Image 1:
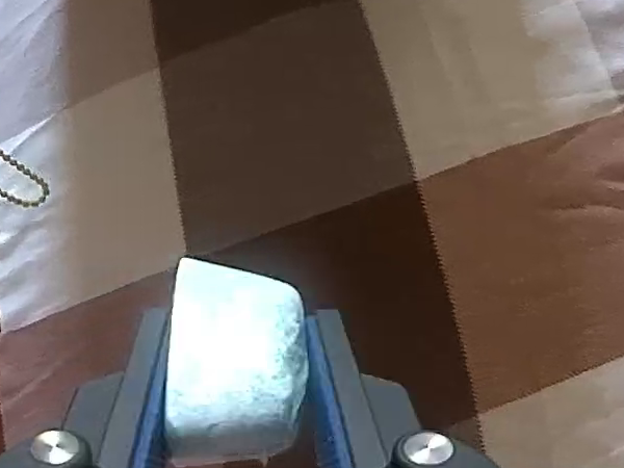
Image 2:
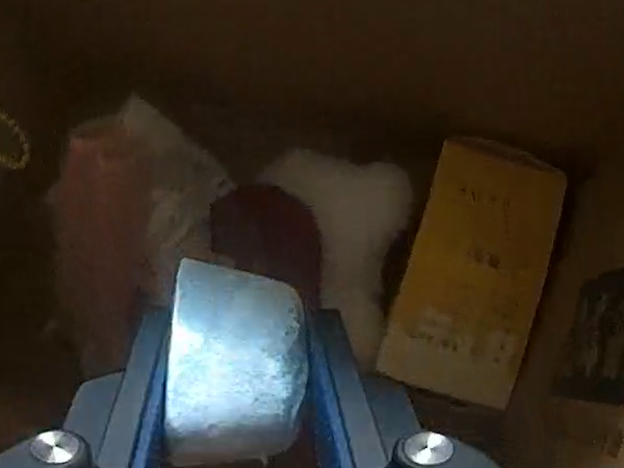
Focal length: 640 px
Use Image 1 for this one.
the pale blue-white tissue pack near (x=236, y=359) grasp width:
24 mm
